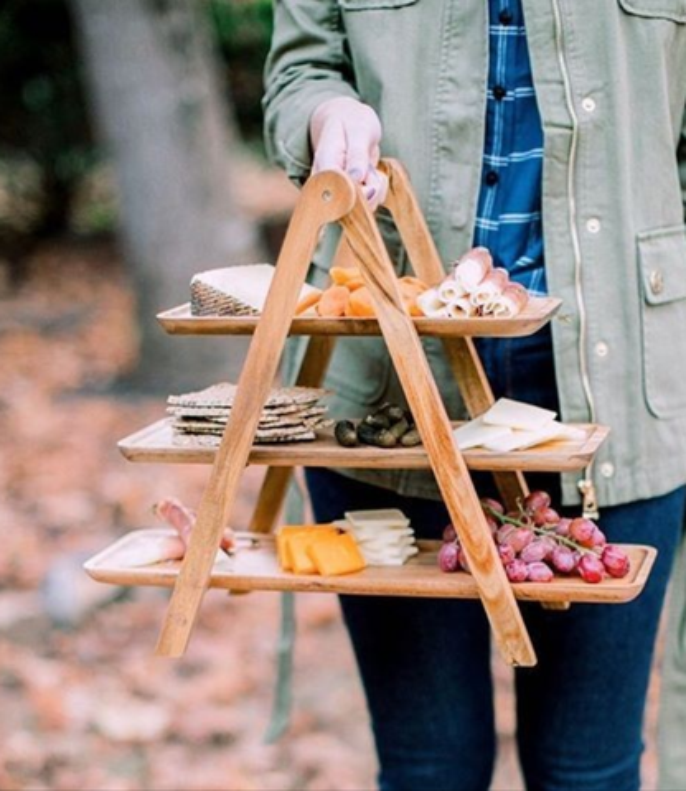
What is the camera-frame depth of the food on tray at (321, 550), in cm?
209.0
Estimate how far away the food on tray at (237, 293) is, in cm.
203.8
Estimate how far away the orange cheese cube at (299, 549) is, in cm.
210.8
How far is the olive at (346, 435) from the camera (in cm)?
206.4
